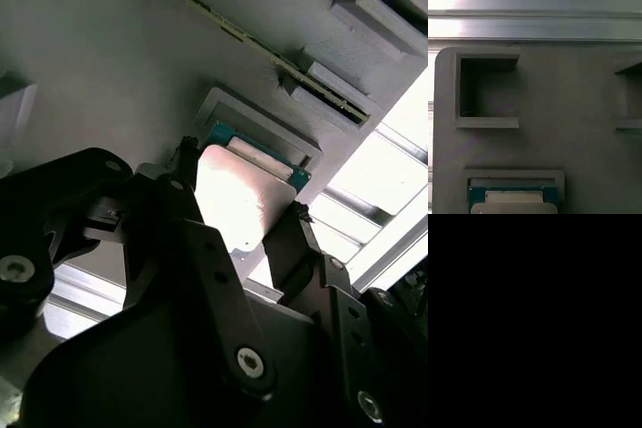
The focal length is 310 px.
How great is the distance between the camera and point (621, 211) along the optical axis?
191 millimetres

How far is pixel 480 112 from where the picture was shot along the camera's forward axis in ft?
0.596

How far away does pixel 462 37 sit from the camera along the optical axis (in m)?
0.188

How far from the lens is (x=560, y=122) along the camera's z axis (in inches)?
7.39

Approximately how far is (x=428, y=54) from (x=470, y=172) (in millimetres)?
77

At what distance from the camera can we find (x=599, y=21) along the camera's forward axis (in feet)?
0.658

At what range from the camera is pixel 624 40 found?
7.97 inches

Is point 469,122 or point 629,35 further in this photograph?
point 629,35

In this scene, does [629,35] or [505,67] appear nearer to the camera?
[505,67]

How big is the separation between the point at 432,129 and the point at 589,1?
0.128 m

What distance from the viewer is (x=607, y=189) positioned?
0.624 feet

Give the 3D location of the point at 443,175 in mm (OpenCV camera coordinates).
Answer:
(-54, 41, 176)

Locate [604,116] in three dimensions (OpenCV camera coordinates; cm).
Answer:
(4.1, 0.6, 19.2)

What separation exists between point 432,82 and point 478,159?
5.5cm

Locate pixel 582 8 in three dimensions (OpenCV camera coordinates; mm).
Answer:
(30, -62, 200)

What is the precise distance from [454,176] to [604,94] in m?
0.102

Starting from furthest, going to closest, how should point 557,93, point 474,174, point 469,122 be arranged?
point 557,93 → point 474,174 → point 469,122

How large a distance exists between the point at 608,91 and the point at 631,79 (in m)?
0.016

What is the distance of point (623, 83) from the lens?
7.64 inches

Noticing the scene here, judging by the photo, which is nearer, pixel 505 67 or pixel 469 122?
pixel 469 122

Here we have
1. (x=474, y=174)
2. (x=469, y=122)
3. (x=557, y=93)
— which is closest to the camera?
(x=469, y=122)

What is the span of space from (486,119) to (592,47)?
90mm

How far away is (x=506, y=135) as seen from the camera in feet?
0.600
